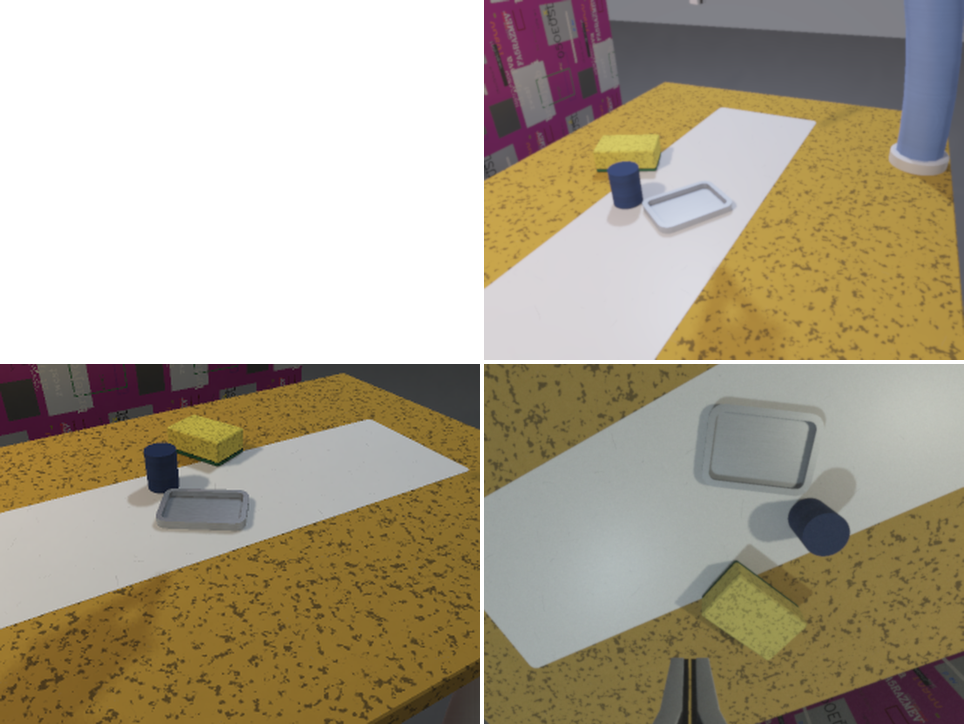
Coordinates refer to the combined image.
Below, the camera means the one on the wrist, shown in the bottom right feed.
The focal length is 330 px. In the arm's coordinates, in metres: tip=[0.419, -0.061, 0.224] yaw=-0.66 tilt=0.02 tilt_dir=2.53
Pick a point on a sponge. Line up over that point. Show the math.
Sponge: pixel (752, 611)
Spot straight below the gripper: (696, 492)
Gap right in the image ≈ 0.064 m
Gap up in the image ≈ -0.121 m
Image right, in the arm's axes = (cos(yaw), sin(yaw)) = (cos(-0.66), sin(-0.66)) = (0.790, -0.613)
Image up, in the arm's axes = (-sin(yaw), cos(yaw)) = (0.613, 0.790)
Move = gap right × image right + gap up × image up = 0.064 × (0.790, -0.613) + (-0.121) × (0.613, 0.790) = (-0.024, -0.135) m
Target = tip + move = (0.419, -0.061) + (-0.024, -0.135) = (0.395, -0.196) m
Length of the move = √((-0.024)² + (-0.135)²) = 0.137 m
Lined up to begin with (within 0.02 m)? 0.137 ≥ 0.02, so no
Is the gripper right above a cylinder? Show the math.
Cylinder: pixel (818, 527)
Spot straight below the gripper: (696, 492)
Gap right in the image ≈ 0.115 m
Gap up in the image ≈ -0.019 m
Image right, in the arm's axes = (cos(yaw), sin(yaw)) = (cos(-0.66), sin(-0.66)) = (0.790, -0.613)
Image up, in the arm's axes = (-sin(yaw), cos(yaw)) = (0.613, 0.790)
Move = gap right × image right + gap up × image up = 0.115 × (0.790, -0.613) + (-0.019) × (0.613, 0.790) = (0.079, -0.086) m
Target = tip + move = (0.419, -0.061) + (0.079, -0.086) = (0.498, -0.147) m
Length of the move = √(0.079² + (-0.086)²) = 0.117 m
Lined up (within 0.02 m)? 0.117 ≥ 0.02, so no
